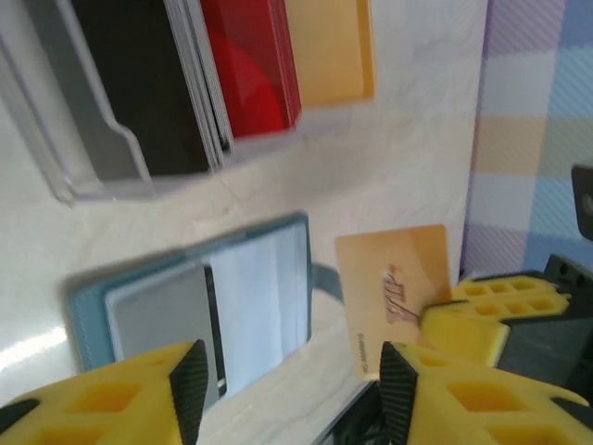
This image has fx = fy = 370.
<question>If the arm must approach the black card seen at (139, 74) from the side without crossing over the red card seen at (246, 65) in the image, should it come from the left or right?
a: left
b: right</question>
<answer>a</answer>
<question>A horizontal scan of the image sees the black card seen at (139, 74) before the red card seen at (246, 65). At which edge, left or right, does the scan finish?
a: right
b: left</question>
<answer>a</answer>
